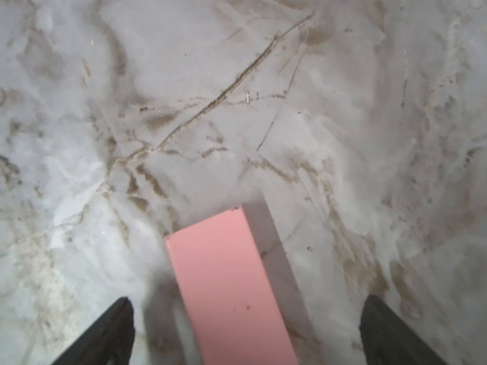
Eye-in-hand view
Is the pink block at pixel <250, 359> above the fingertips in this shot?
No.
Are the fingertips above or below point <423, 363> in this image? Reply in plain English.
The fingertips appear above point <423, 363> in the image.
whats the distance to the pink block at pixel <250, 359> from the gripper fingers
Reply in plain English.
Right now, the pink block at pixel <250, 359> is 1.5 centimeters from the gripper tips.
